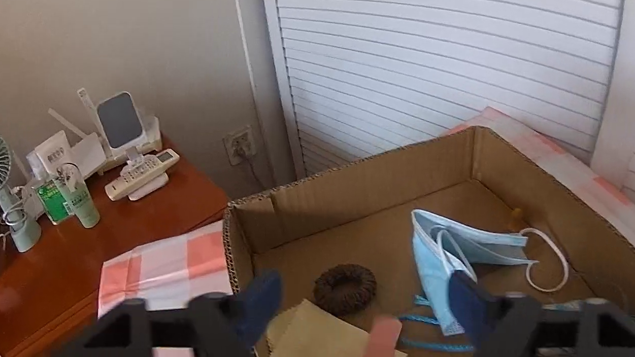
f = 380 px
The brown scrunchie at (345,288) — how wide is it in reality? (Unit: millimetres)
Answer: Probably around 47 millimetres.
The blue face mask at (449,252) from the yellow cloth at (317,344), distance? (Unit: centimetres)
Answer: Close to 11.0 centimetres.
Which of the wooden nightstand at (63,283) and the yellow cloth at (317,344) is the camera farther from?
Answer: That's the wooden nightstand.
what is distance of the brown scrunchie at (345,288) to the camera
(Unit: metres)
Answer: Around 0.274 metres.
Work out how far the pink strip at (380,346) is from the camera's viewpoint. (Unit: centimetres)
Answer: Around 22.9 centimetres.
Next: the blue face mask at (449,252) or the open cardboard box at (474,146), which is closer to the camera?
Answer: The blue face mask is closest.
